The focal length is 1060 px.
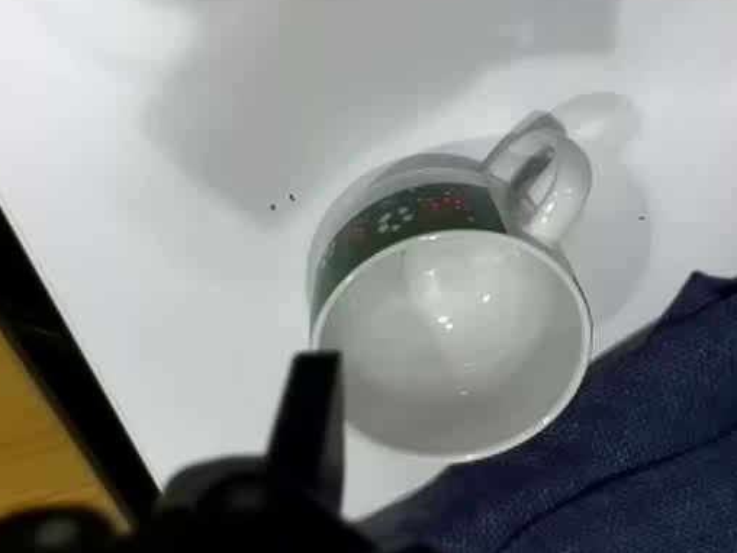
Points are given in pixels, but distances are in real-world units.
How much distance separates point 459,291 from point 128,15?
19.8cm

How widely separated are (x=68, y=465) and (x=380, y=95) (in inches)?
10.55

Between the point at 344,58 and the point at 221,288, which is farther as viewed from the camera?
the point at 221,288

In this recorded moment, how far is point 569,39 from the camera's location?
472mm

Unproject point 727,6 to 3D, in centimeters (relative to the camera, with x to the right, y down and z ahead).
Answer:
(16.1, -12.1, 46.8)

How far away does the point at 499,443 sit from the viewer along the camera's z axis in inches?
18.86

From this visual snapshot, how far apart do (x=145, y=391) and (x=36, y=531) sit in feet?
1.523

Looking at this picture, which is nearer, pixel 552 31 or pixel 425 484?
pixel 552 31

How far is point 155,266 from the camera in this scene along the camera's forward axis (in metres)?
0.523

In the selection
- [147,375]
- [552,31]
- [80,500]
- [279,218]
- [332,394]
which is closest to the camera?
[332,394]

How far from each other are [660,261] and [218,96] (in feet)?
0.773

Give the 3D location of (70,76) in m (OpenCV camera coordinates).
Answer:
(-0.129, -0.087, 0.470)

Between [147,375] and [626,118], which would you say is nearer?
[626,118]

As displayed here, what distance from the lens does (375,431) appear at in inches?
18.82

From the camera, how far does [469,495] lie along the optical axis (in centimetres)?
57.1

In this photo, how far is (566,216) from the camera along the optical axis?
463mm

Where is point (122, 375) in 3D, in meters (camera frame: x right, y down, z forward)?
(-0.126, 0.051, 0.557)

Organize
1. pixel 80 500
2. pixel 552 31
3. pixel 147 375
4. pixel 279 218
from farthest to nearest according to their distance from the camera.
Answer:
pixel 80 500, pixel 147 375, pixel 279 218, pixel 552 31

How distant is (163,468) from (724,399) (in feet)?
0.991

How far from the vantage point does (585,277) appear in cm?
54.0

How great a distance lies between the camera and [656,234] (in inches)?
20.82

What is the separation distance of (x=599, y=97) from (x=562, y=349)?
11.9 centimetres

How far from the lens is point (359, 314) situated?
1.665 ft
